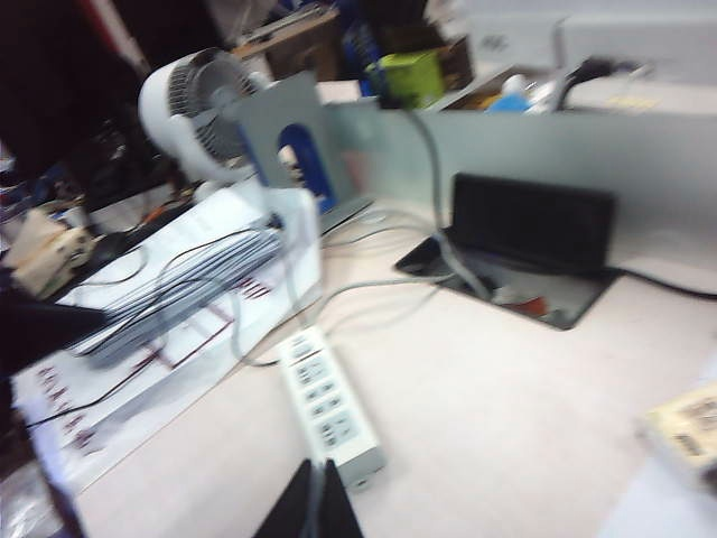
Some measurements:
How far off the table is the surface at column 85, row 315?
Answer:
202 mm
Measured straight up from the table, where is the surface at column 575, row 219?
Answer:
48 mm
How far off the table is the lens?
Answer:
376 mm
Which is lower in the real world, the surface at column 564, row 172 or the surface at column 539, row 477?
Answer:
the surface at column 539, row 477
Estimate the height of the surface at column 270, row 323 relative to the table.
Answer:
18 mm
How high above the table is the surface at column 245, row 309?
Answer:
28 mm
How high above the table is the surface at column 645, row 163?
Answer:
108 mm
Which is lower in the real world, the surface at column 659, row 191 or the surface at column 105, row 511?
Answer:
the surface at column 105, row 511
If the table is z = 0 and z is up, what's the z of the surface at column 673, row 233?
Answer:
28 mm
